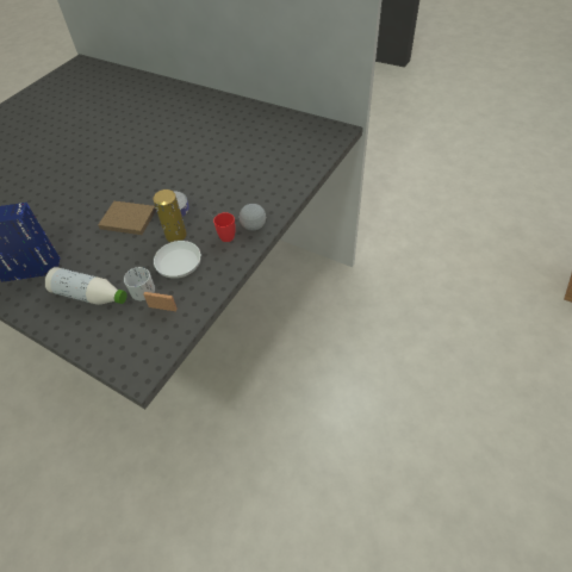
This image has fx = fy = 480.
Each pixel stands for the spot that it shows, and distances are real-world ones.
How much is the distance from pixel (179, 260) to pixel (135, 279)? around 11.4 cm
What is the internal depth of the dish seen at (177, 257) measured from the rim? around 1.8 cm
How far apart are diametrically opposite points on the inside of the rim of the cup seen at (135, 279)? around 5.6 cm
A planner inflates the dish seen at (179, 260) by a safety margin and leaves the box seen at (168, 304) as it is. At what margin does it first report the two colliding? around 7.1 cm
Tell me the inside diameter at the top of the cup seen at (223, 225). around 4.7 cm
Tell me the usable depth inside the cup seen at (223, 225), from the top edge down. around 5.2 cm
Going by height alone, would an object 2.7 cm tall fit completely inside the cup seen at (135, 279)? yes
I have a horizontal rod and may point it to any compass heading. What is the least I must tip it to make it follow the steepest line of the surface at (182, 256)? around 0 degrees
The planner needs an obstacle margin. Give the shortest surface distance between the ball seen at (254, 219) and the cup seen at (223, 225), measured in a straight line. around 1.6 cm
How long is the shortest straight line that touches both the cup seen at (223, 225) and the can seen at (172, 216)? around 8.0 cm
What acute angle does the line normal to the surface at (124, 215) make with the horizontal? around 90 degrees
